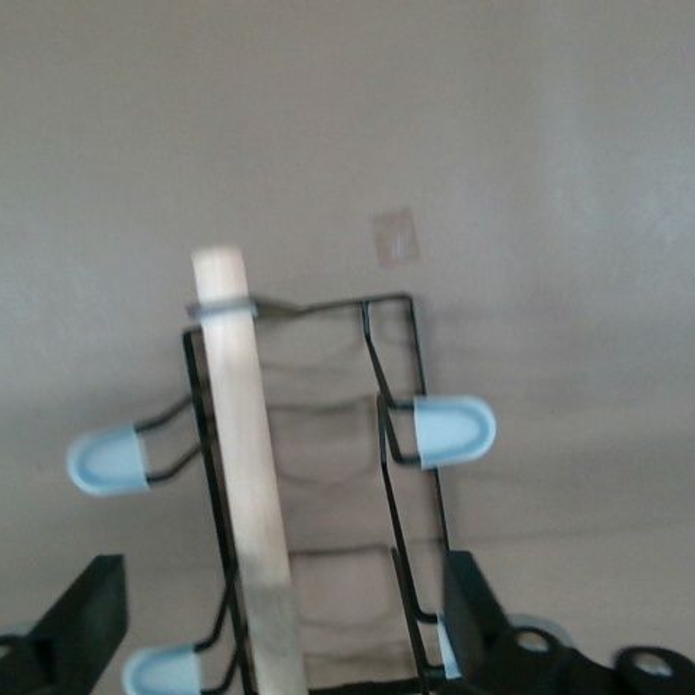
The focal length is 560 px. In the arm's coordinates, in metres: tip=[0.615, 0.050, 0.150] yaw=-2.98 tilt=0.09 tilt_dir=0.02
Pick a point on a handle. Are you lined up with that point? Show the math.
Handle: at (249, 508)
Going straight down, the gripper lands at: (294, 540)
Error right in the picture ~ -0.013 m
Error up in the picture ~ 0.013 m
Picture right, in the arm's axes = (cos(yaw), sin(yaw)) = (cos(-2.98), sin(-2.98)) = (-0.987, -0.161)
Picture up, in the arm's axes = (-sin(yaw), cos(yaw)) = (0.161, -0.987)
Move = error right * picture right + error up * picture up = -0.013 * (-0.987, -0.161) + 0.013 * (0.161, -0.987) = (0.015, -0.011) m
New position = tip + move = (0.615, 0.050) + (0.015, -0.011) = (0.630, 0.039) m
Length of the move = sqrt(0.015**2 + (-0.011)**2) = 0.019 m
Lined up (within 0.02 m)? 0.019 < 0.02, so yes
